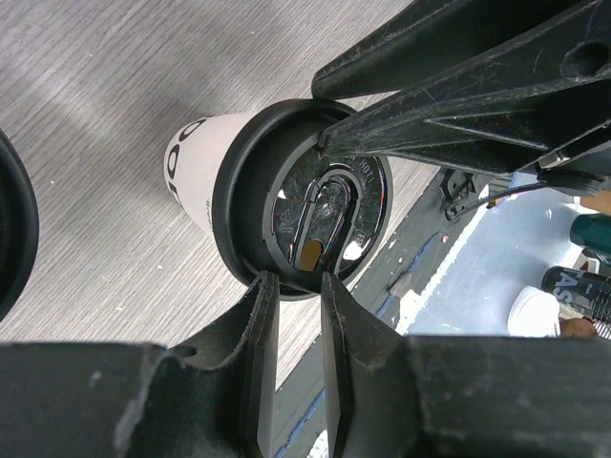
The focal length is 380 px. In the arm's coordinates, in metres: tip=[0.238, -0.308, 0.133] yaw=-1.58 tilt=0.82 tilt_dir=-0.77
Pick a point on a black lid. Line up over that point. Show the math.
Black lid: at (308, 212)
Where the gripper would land: (297, 276)
Error right in the picture ~ 0.007 m
Error up in the picture ~ 0.025 m
Picture right, in the arm's axes = (cos(yaw), sin(yaw)) = (cos(-1.58), sin(-1.58)) = (-0.009, -1.000)
Picture up, in the arm's axes = (-sin(yaw), cos(yaw)) = (1.000, -0.009)
Move = error right * picture right + error up * picture up = 0.007 * (-0.009, -1.000) + 0.025 * (1.000, -0.009) = (0.025, -0.007) m
Goal = tip + move = (0.238, -0.308) + (0.025, -0.007) = (0.263, -0.315) m
Length of the move = sqrt(0.025**2 + (-0.007)**2) = 0.026 m
Already lined up (within 0.02 m)? 0.026 >= 0.02, so no
